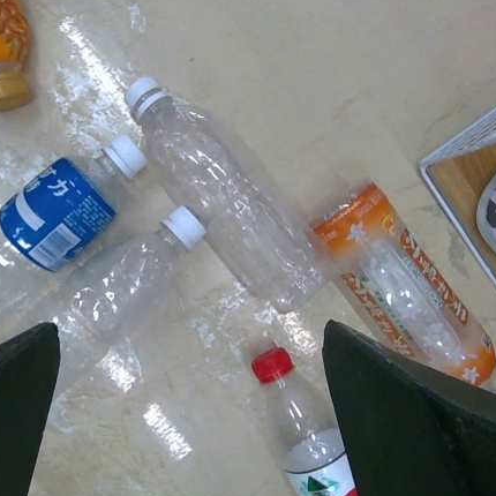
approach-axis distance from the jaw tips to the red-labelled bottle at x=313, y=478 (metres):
0.020
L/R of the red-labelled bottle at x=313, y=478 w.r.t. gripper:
right
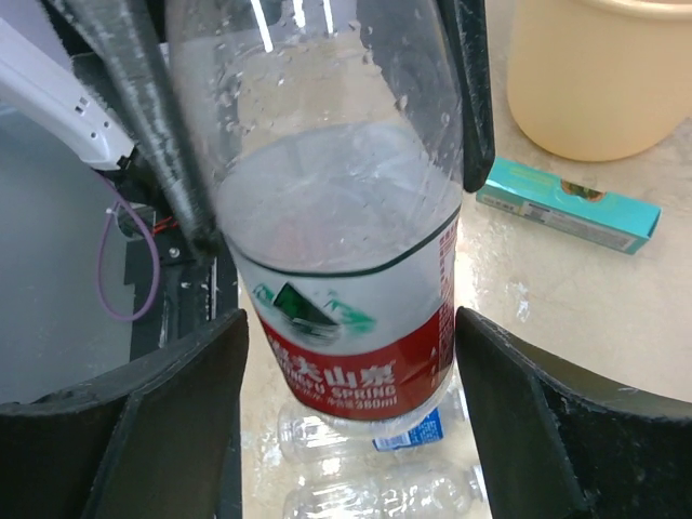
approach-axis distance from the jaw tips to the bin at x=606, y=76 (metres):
0.292
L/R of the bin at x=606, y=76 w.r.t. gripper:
right
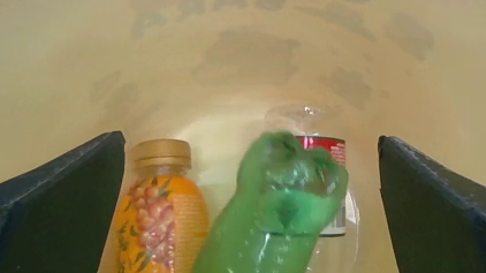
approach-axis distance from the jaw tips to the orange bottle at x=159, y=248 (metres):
0.022
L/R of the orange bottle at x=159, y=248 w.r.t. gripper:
left
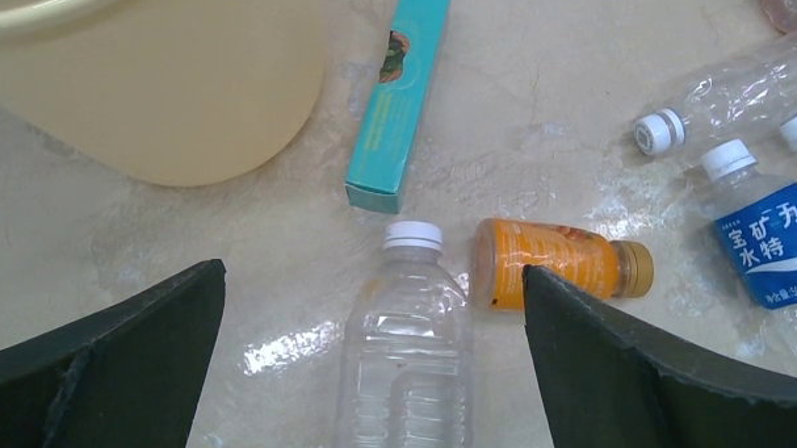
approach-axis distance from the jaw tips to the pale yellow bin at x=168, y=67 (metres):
0.130
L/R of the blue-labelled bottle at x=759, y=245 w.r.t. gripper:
right
